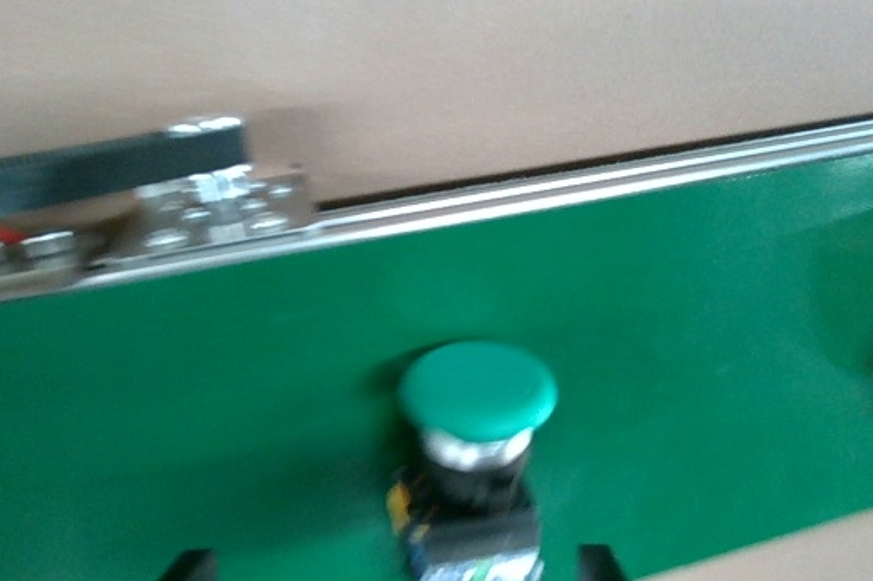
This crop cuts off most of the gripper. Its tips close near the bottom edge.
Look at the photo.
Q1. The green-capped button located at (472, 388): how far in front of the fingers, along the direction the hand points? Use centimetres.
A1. That'd be 1.0 centimetres.

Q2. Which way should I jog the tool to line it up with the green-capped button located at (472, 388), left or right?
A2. Confirmed: right.

